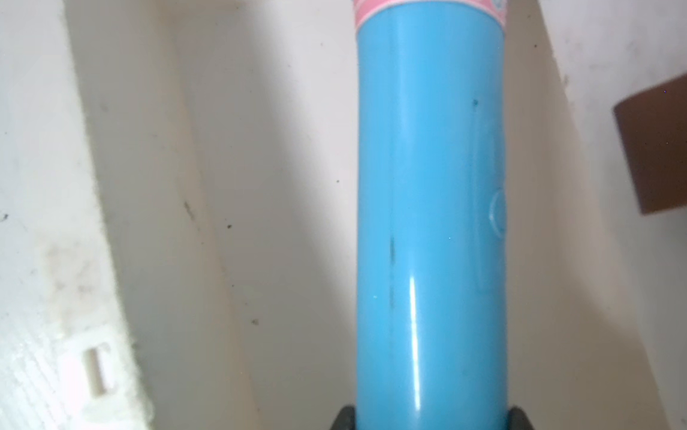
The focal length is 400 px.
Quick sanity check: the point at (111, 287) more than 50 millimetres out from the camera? Yes.
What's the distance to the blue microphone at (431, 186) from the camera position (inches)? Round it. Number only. 3
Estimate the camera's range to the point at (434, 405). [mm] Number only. 72
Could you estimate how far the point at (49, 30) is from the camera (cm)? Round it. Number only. 10
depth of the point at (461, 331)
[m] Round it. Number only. 0.07
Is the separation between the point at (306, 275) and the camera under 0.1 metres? No.
